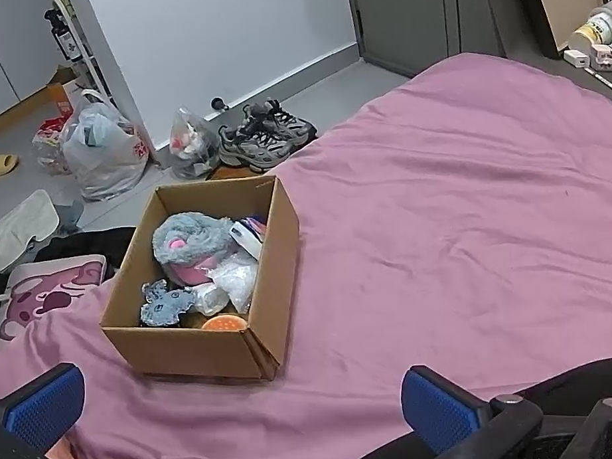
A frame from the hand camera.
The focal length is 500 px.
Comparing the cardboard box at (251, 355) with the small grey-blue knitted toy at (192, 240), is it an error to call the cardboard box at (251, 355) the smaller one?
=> yes
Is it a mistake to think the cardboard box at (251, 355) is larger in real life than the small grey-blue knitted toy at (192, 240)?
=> no
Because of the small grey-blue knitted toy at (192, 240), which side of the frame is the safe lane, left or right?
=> right
